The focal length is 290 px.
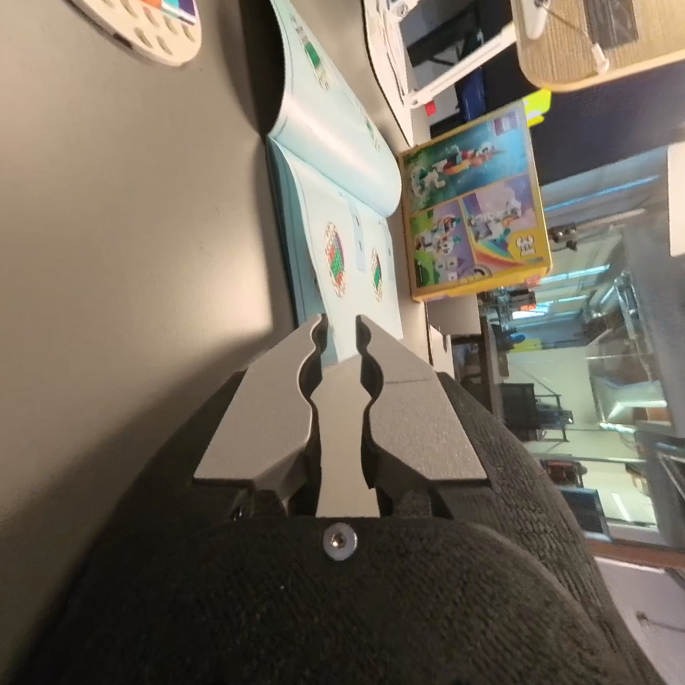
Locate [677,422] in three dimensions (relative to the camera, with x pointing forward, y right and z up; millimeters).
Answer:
(3418, 3983, -957)

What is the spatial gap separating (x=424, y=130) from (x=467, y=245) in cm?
41.5

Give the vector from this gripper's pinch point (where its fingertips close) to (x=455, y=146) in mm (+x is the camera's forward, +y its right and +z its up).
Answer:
(186, 133, 218)

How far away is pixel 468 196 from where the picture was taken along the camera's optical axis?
0.327 metres

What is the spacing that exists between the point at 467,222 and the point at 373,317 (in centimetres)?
18.4

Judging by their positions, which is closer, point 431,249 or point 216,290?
point 216,290

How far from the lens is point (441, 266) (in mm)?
337

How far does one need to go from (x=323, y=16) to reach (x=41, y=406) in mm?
332

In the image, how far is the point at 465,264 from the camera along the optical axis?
12.74 inches

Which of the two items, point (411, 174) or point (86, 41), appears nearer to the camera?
point (86, 41)

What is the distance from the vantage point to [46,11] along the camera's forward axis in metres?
0.079

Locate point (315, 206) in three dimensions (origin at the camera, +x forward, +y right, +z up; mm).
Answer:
(173, -16, 82)

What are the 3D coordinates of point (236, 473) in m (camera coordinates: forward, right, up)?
(0.065, -0.024, -0.030)

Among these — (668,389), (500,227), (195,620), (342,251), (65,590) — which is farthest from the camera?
(668,389)

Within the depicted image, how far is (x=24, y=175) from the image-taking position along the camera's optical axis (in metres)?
0.071

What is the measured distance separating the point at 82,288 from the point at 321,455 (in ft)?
0.415

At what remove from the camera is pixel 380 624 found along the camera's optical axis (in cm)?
4.1

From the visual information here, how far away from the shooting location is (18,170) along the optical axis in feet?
0.232

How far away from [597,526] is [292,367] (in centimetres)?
212.3

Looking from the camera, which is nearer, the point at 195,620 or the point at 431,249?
the point at 195,620

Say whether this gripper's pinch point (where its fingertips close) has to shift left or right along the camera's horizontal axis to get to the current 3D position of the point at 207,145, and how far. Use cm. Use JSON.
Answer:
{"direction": "left", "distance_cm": 5.6}

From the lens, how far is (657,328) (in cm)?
357.8

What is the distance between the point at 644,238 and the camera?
3830 millimetres

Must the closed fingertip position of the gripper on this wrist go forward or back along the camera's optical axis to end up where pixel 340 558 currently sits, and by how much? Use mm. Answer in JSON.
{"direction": "back", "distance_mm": 102}

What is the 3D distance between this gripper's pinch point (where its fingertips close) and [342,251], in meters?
0.068

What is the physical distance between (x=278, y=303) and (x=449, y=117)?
1.898 meters

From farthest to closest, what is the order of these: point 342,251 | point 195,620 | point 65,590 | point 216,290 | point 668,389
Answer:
1. point 668,389
2. point 342,251
3. point 216,290
4. point 65,590
5. point 195,620
